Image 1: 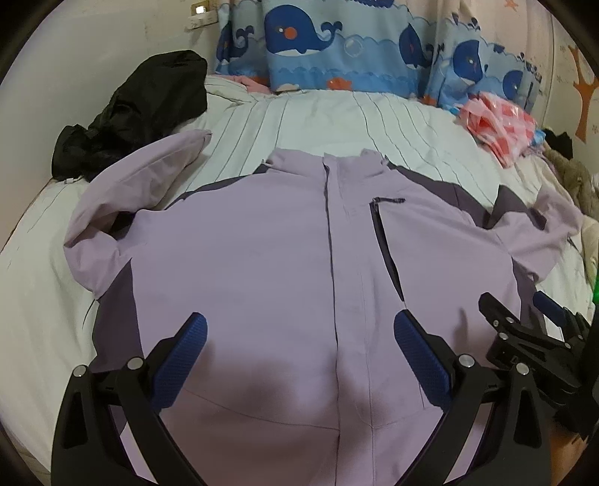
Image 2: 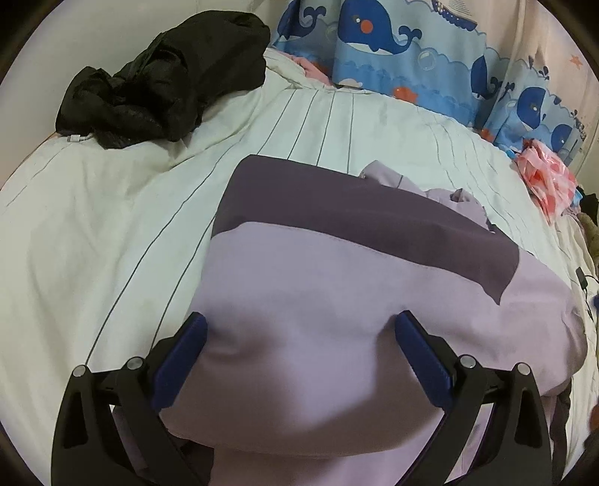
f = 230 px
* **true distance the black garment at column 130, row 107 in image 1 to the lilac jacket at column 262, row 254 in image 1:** 0.466 meters.
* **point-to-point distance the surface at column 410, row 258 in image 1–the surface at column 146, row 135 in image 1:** 0.545 meters.
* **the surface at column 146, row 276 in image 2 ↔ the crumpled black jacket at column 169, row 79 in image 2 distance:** 0.287 meters.
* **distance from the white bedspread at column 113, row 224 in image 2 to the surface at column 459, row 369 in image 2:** 0.319 meters.
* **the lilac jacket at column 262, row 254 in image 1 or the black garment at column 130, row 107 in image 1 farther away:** The black garment.
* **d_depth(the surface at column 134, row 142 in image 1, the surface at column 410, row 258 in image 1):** 0.107 meters.
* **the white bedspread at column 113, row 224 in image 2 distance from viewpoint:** 0.204 meters.
